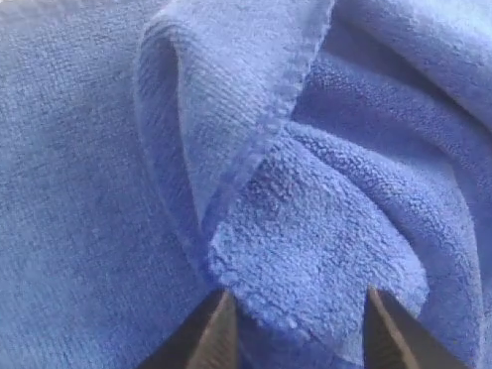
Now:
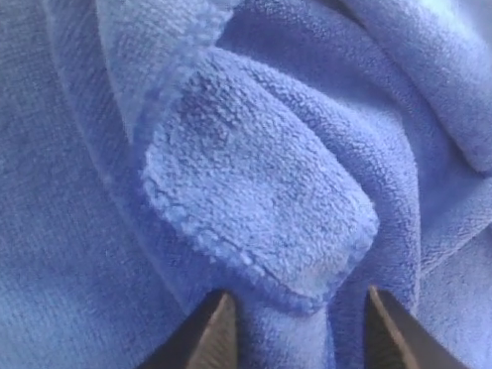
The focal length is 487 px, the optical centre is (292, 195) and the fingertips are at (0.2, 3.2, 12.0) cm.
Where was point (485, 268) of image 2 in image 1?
out of view
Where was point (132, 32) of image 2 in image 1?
[212, 123]
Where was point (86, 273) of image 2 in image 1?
[167, 330]
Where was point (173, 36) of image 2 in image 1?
[246, 126]
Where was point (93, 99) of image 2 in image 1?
[175, 173]
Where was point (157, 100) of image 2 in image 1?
[232, 183]
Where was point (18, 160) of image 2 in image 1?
[110, 228]
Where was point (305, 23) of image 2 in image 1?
[358, 90]
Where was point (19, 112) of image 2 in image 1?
[111, 185]
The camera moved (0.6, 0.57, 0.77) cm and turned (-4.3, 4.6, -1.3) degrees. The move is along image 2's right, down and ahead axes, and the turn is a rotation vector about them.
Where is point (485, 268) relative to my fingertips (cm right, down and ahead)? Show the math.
Same point in image 1: out of view, so can't triangulate
Depth by eye ≈ 20.2 cm
Right of the camera = (x − centre x) × depth / focal length = (485 − 292) × 20.2 / 487 = 8.0 cm
Down from the camera = (y − centre y) × depth / focal length = (268 − 195) × 20.2 / 487 = 3.0 cm
From the fingertips = (right, down, depth) − fingertips = (8.0, 3.0, 20.2) − (0.2, 3.2, 12.0) = (7.8, -0.2, 8.2) cm
Is that point where the fingertips would close? no
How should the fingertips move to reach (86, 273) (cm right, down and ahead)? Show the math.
Same point in image 1: (167, 330)
Lens distortion: small
Corrected for the turn = (167, 330) rotated by (4.3, -4.6, 1.3) degrees = (124, 291)
Parallax in x = 124 − 86 = 38 px
Pixels from centre = 124 − 292 = -168 px
Depth = (focal length × move right − pixels from centre × move ahead) / parallax = (487 × 0.6 − (-168) × 0.77) / 38 = (292.2 − (-129.36)) / 38 = 421.56 / 38 = 11.1 cm
Right of the camera = (x − centre x) × depth / focal length = (86 − 292) × 11.1 / 487 = -4.7 cm
Down from the camera = (y − centre y) × depth / focal length = (273 − 195) × 11.1 / 487 = 1.8 cm
From the fingertips = (right, down, depth) − fingertips = (-4.7, 1.8, 11.1) − (0.2, 3.2, 12.0) = (-4.9, -1.4, -0.9) cm
Is that point where the fingertips would close? maybe
